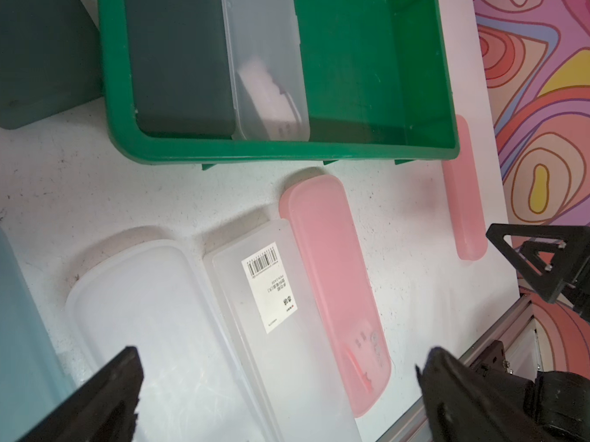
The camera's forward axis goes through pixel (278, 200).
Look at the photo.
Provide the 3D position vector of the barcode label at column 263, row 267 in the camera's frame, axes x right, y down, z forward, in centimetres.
(-1.3, 4.8, 21.9)
